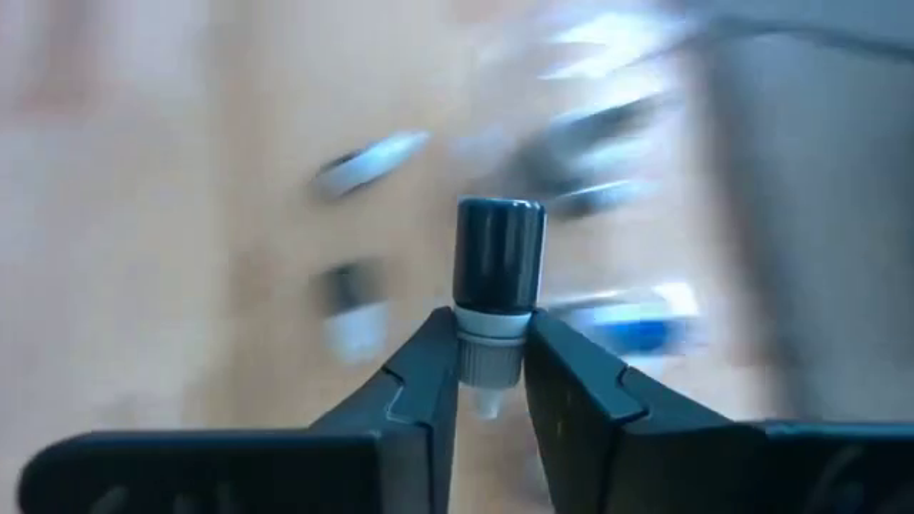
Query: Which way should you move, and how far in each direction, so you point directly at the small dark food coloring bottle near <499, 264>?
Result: Shift it 0.2cm to the left and 2.2cm up.
